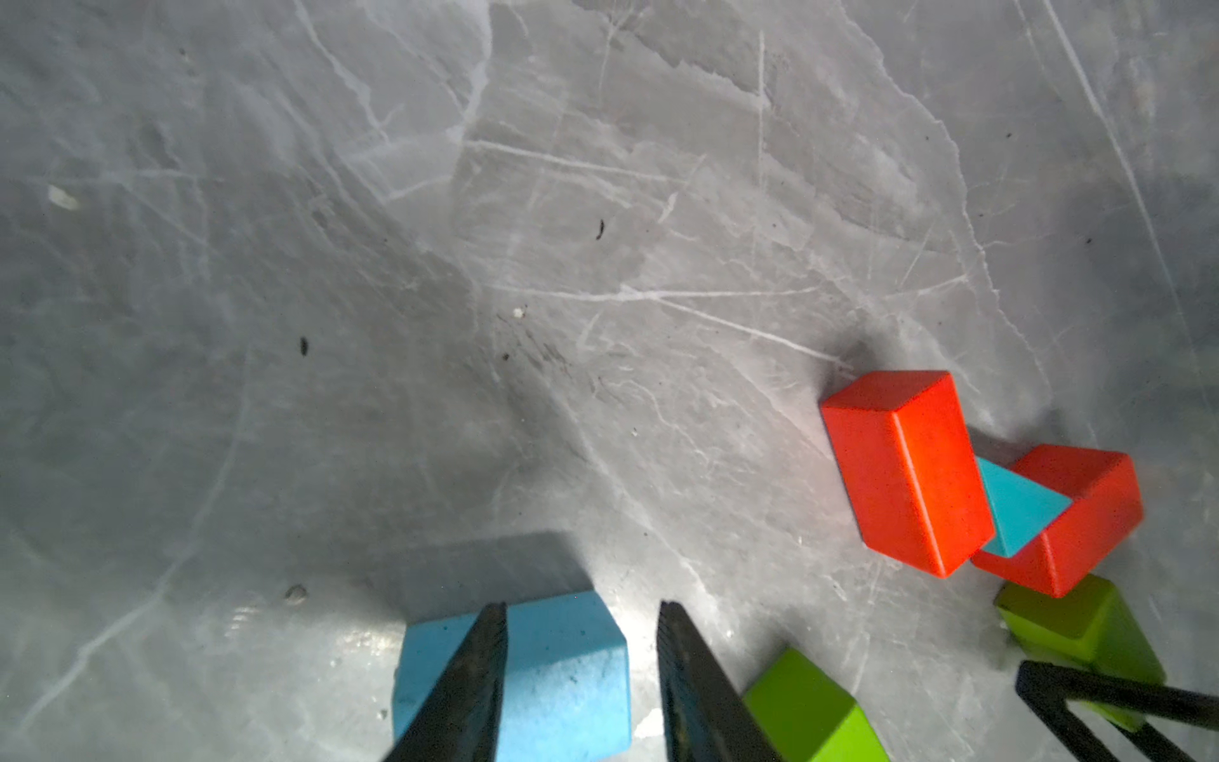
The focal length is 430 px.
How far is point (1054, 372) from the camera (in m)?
0.201
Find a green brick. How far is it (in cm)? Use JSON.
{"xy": [810, 718], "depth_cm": 13.5}
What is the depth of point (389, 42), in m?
0.117
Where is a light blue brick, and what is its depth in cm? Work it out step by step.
Location: (1026, 506)
Opposite edges: (991, 552), (1025, 477)
Size in the image = sqrt((1025 - 991)**2 + (552 - 477)**2) = 82 px
Actual size ~ 2.8 cm
Distance from the camera = focal length * actual size / size in the image = 430 * 2.8 / 82 = 14.7 cm
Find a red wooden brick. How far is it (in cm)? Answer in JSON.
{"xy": [895, 421], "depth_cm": 13.6}
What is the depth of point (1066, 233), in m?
0.201
